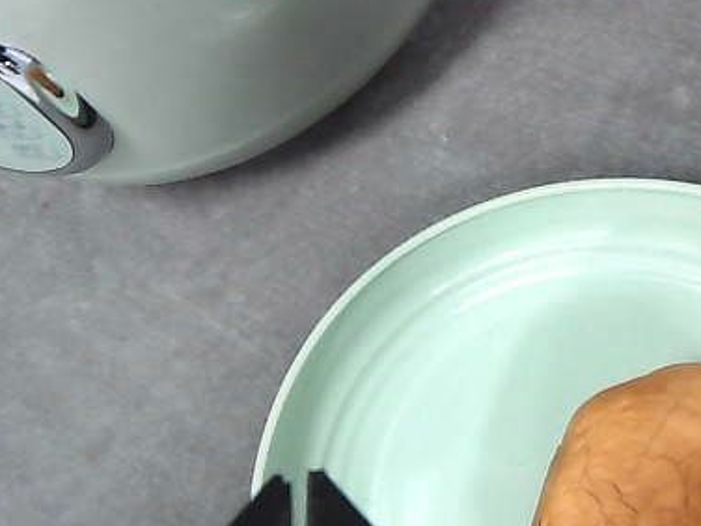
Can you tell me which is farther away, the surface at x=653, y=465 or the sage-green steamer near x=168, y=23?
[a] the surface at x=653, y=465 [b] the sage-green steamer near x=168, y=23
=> [b] the sage-green steamer near x=168, y=23
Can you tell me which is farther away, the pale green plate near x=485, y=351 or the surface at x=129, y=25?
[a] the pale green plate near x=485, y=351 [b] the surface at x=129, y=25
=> [a] the pale green plate near x=485, y=351
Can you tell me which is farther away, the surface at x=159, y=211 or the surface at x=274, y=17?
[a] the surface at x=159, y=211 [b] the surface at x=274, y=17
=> [a] the surface at x=159, y=211
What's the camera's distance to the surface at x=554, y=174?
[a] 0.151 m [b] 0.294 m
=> [b] 0.294 m
